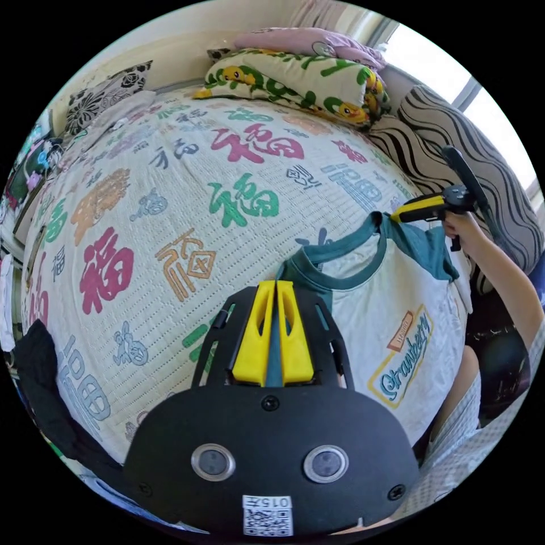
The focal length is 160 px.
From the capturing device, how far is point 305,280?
0.594 feet

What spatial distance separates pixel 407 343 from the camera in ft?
0.656

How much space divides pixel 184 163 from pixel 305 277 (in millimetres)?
300

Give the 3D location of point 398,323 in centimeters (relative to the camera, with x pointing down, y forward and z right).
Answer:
(7.6, 20.8, 20.5)

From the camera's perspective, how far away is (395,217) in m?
0.268

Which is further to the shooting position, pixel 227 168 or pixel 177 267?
pixel 227 168

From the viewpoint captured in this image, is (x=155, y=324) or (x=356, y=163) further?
(x=356, y=163)

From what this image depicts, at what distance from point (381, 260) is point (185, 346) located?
31.0 centimetres

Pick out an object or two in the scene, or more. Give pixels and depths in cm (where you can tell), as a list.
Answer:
- folded duck-print quilt (306, 79)
- white t-shirt (374, 306): 20.8 cm
- bed cover (170, 216): 18.9 cm

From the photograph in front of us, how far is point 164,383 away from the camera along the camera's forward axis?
130mm

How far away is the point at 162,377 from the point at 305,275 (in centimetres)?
20.3

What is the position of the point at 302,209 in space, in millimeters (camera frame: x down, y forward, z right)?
(-106, 233, 45)

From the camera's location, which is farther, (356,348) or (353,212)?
(353,212)

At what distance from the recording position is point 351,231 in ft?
0.792

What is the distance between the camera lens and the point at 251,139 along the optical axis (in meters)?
0.281

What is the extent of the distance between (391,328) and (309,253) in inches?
6.99

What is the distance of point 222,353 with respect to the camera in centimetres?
6.8

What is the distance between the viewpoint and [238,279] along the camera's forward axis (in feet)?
0.594
